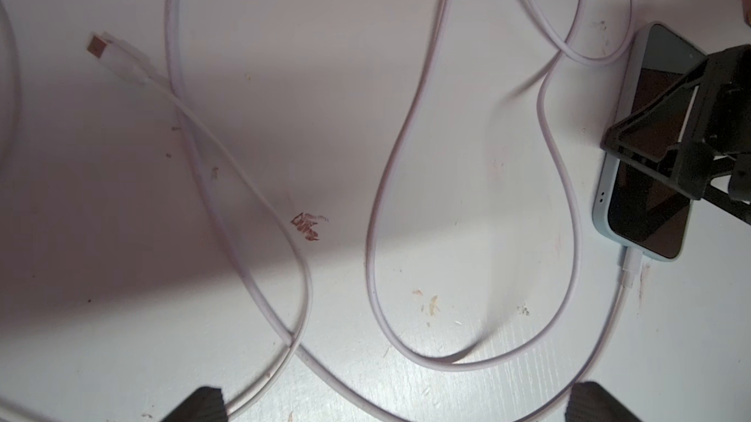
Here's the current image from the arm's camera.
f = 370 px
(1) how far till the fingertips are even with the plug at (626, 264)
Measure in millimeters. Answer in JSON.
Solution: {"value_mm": 144}
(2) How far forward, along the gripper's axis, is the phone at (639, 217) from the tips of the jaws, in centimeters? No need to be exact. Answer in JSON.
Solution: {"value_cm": 15}
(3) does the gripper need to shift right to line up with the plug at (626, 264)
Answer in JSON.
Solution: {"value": true}
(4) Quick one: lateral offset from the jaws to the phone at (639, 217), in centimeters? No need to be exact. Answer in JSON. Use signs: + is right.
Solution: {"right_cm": 16}
